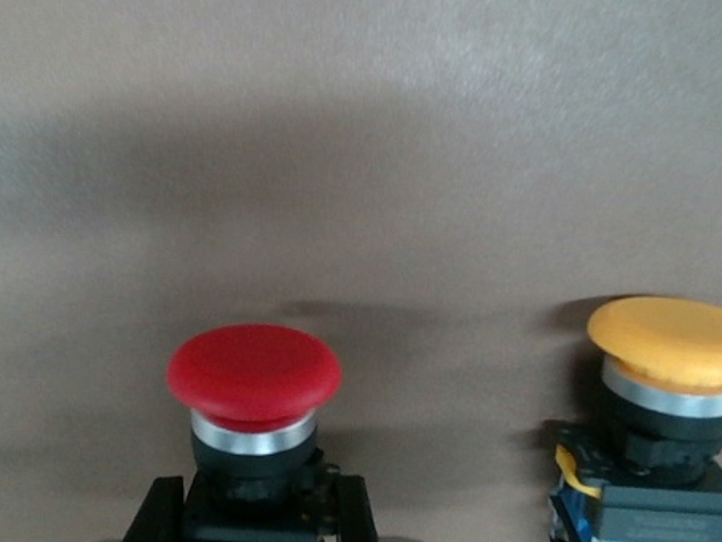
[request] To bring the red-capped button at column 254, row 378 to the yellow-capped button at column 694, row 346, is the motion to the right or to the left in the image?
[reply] right
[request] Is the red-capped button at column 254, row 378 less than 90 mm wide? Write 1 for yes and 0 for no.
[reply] 1
